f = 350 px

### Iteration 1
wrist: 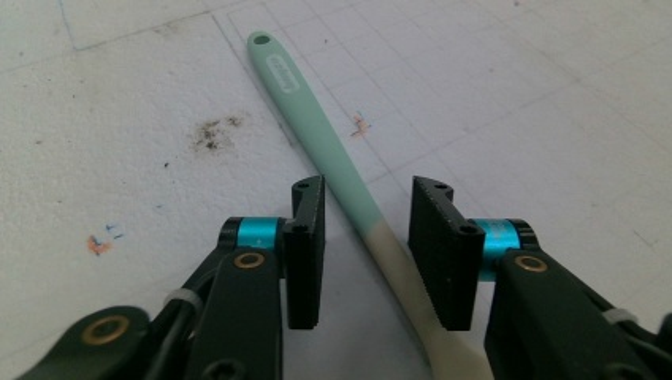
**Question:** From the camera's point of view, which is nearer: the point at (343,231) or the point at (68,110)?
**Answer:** The point at (343,231).

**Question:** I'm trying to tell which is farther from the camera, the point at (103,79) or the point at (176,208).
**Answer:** The point at (103,79).

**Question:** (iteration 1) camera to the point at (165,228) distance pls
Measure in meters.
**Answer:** Approx. 0.113m.


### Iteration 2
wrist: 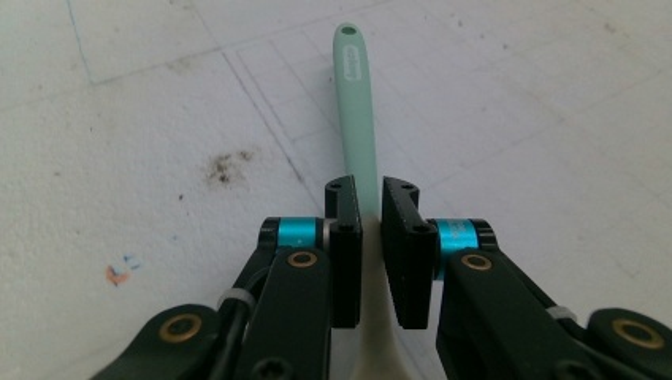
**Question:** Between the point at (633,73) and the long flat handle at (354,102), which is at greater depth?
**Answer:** The point at (633,73).

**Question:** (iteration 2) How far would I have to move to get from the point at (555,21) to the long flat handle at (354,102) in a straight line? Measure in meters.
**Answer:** Approx. 0.165m.

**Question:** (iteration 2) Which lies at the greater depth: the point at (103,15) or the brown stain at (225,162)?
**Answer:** The point at (103,15).


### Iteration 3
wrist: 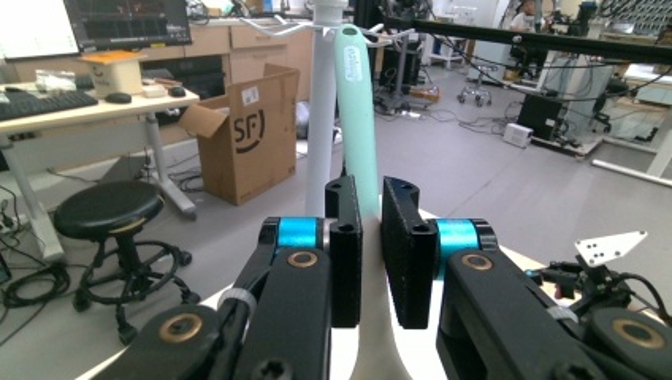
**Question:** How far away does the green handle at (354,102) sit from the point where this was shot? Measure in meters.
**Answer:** Approx. 0.129m.

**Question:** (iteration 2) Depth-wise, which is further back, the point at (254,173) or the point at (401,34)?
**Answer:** The point at (401,34).

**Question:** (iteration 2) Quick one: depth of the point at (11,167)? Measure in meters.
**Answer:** Approx. 0.137m.

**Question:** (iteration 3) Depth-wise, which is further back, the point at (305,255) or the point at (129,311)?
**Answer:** The point at (129,311).

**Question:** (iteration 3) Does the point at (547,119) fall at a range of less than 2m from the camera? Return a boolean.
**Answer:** False

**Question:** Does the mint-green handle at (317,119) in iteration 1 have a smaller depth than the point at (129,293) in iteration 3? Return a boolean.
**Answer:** True

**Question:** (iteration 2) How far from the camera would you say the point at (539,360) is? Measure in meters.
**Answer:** Approx. 0.047m.

